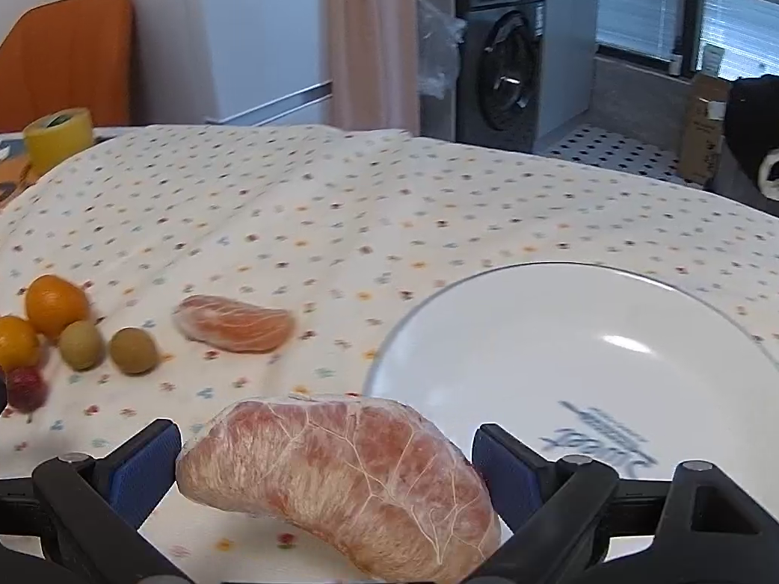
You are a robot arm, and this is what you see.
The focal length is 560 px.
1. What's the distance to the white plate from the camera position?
26.0 cm
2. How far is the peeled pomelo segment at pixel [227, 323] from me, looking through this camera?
29.6 cm
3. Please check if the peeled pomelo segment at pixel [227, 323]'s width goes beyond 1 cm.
yep
